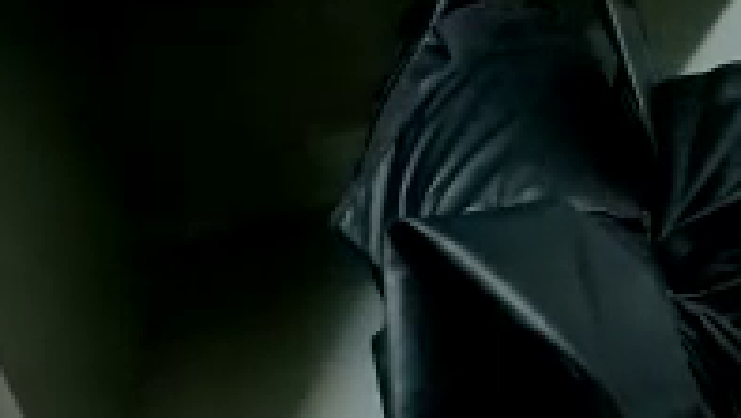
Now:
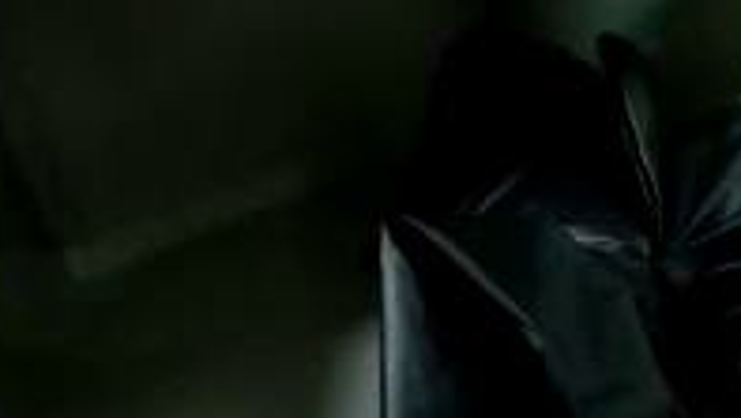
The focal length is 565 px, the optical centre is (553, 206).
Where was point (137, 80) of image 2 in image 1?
[233, 115]
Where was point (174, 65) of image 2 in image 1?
[260, 109]
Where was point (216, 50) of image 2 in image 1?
[289, 102]
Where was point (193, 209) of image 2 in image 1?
[258, 206]
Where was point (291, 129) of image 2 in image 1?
[332, 161]
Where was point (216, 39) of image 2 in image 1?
[289, 95]
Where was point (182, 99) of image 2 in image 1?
[262, 132]
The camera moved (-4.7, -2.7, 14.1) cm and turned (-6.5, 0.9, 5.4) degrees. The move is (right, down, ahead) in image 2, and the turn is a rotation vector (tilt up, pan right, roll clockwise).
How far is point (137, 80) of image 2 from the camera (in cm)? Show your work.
Match in image 1: (233, 115)
Lens distortion: too large to triangulate
Depth by eye ≈ 25.3 cm
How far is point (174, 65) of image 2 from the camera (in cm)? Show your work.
Match in image 1: (260, 109)
Lens distortion: too large to triangulate
Depth by eye ≈ 26.1 cm
